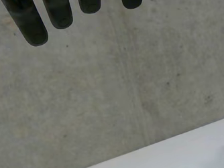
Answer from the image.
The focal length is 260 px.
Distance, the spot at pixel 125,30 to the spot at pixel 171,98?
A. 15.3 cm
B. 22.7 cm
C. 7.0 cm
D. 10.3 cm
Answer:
B
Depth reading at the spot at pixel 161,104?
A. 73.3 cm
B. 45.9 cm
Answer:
A
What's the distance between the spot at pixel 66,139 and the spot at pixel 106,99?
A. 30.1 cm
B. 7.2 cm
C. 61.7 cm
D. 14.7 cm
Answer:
D
